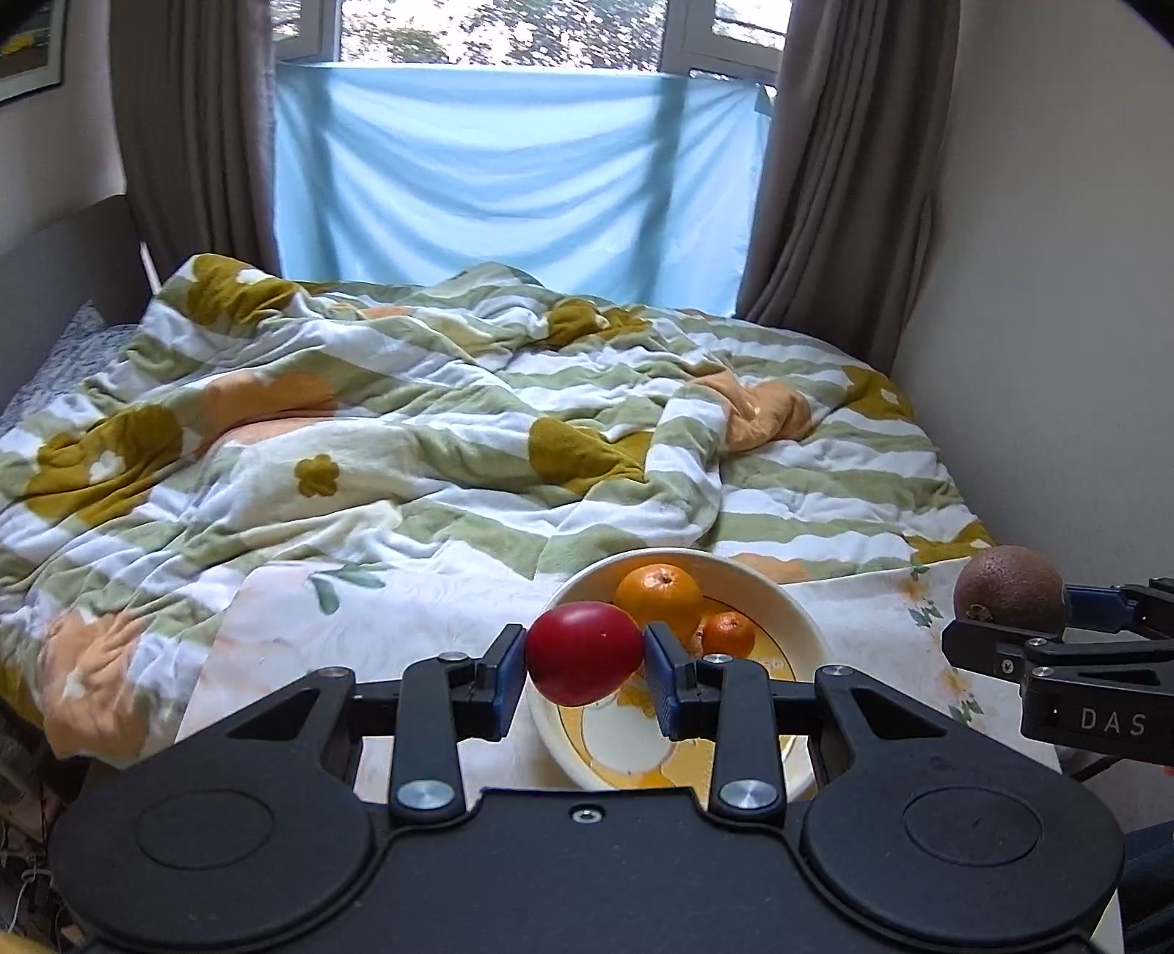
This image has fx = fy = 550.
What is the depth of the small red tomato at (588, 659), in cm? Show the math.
Physical size ≈ 2.6 cm
Edges: (565, 604), (605, 697)
Size in the image = √((605 − 565)² + (697 − 604)²) = 101 px
Distance = focal length × physical size ÷ size in the image = 550 × 2.6 ÷ 101 = 14.2 cm
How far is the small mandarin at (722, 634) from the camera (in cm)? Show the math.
Physical size ≈ 3.5 cm
Edges: (701, 634), (756, 634)
Size in the image = 756 − 701 = 55 px
Distance = focal length × physical size ÷ size in the image = 550 × 3.5 ÷ 55 = 35.0 cm
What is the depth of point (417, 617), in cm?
35.8
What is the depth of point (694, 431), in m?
0.77
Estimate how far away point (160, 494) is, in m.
0.66
